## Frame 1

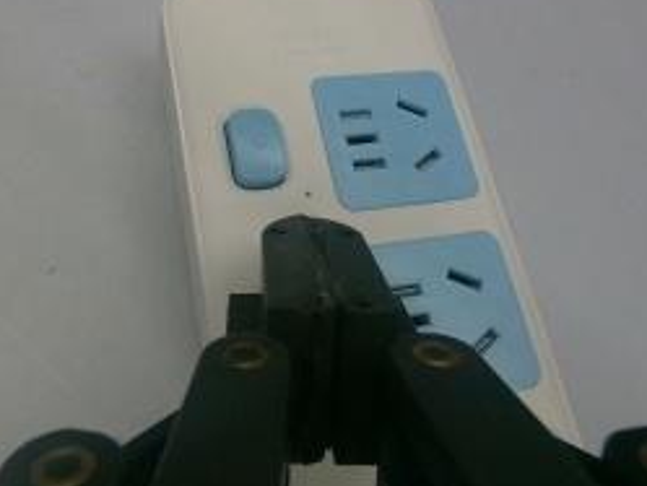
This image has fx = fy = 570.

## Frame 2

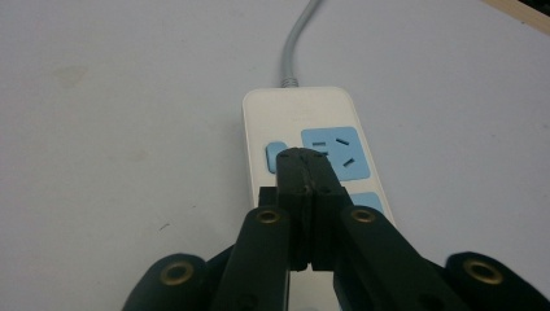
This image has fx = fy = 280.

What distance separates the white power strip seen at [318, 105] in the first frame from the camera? 13.0 cm
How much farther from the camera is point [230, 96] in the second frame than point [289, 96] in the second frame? 3.3 cm
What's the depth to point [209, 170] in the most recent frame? 18.0 cm
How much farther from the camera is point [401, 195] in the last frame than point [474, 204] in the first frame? 5.4 cm
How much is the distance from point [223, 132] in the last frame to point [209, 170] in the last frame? 3.0 cm
